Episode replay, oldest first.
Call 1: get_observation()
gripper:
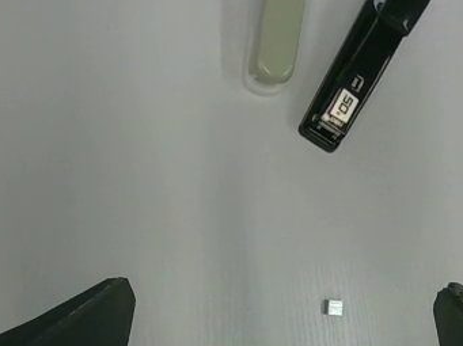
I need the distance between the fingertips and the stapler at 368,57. 25.6 cm
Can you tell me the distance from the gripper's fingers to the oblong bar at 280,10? 25.4 cm
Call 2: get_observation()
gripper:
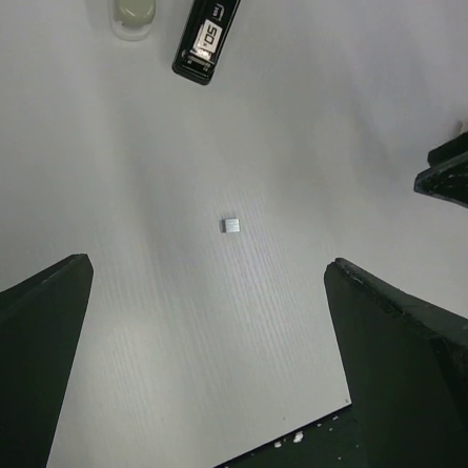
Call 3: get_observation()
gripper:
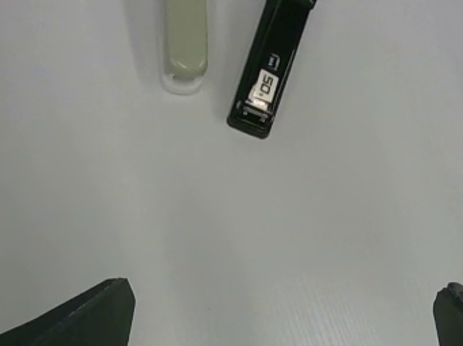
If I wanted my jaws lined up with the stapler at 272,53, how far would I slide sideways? 0.7 cm to the left
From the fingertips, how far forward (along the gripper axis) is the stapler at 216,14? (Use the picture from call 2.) 21.4 cm
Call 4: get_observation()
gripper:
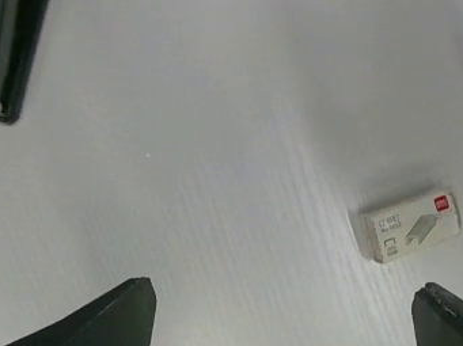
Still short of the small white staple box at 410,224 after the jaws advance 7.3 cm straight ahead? yes
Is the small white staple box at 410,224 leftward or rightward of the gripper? right
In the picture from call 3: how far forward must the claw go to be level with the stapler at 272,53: 24.1 cm
